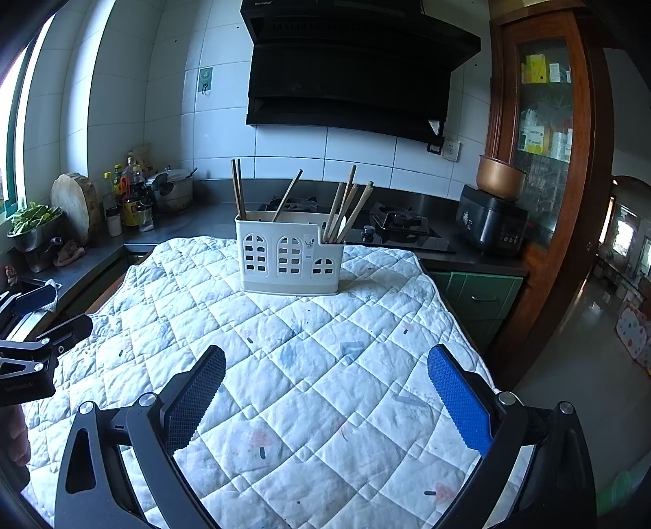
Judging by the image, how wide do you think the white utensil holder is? 18.7 centimetres.
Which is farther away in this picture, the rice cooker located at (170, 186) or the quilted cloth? The rice cooker.
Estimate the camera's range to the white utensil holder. 43.6 centimetres.
